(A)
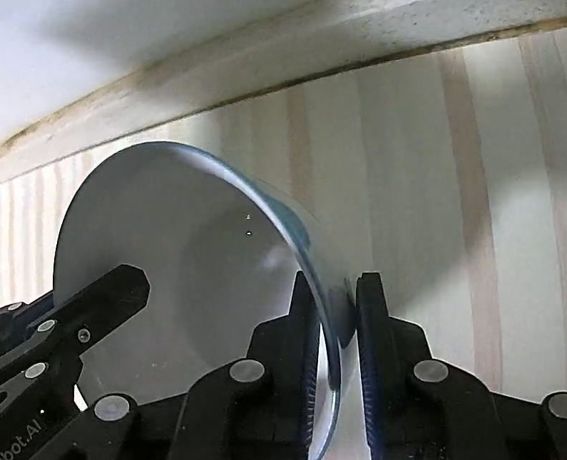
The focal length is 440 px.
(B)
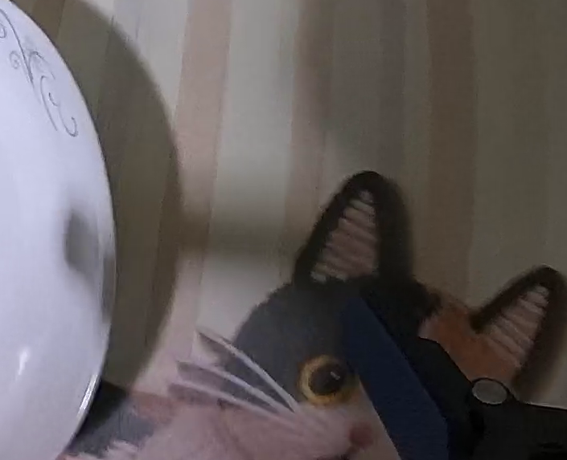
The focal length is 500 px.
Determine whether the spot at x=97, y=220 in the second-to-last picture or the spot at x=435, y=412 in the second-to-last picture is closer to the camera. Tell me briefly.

It looks like the spot at x=435, y=412 in the second-to-last picture is nearer.

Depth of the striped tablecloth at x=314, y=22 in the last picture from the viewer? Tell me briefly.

The camera is 6 inches from the striped tablecloth at x=314, y=22 in the last picture.

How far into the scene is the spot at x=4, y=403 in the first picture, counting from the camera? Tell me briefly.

4 inches.

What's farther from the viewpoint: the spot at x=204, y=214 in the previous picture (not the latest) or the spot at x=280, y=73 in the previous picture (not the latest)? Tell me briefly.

The spot at x=280, y=73 in the previous picture (not the latest) is further away.

